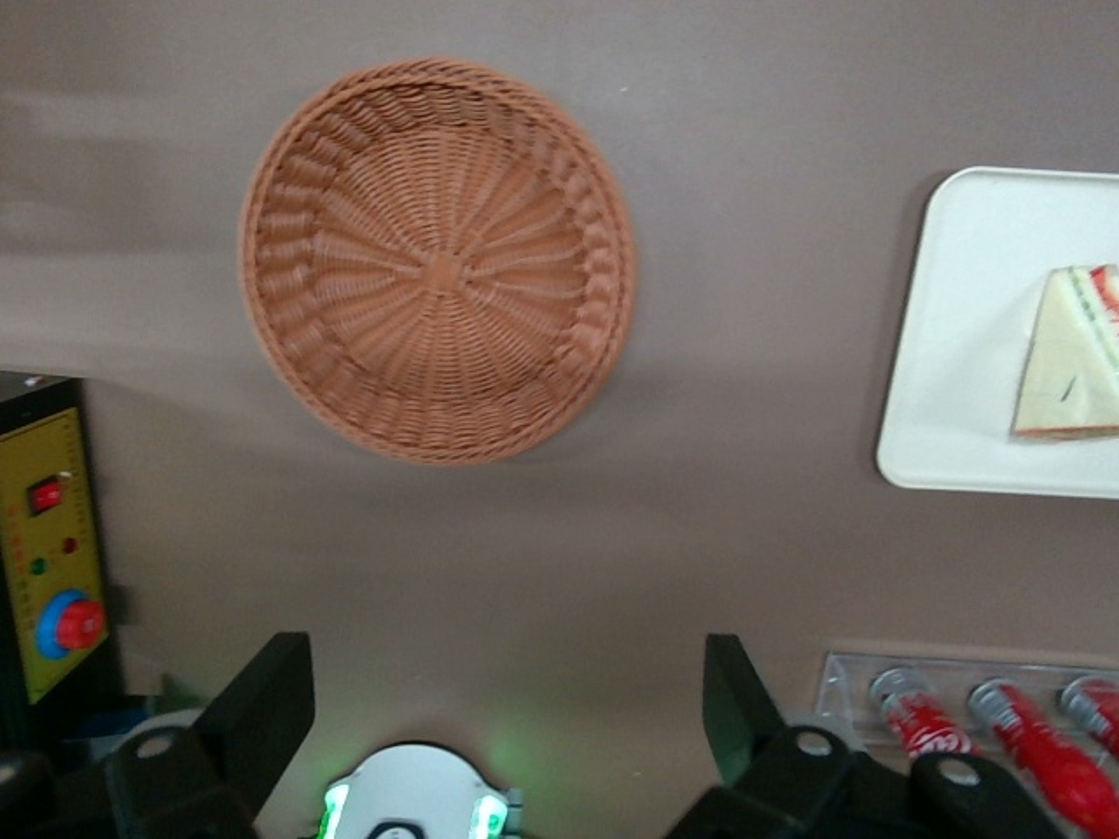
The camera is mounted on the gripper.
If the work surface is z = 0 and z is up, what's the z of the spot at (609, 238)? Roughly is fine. approximately 5 cm
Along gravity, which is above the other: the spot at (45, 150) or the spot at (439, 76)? the spot at (439, 76)
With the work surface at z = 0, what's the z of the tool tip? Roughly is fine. approximately 42 cm
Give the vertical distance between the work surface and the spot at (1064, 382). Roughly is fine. approximately 4 cm
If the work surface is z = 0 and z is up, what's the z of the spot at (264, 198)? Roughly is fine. approximately 5 cm
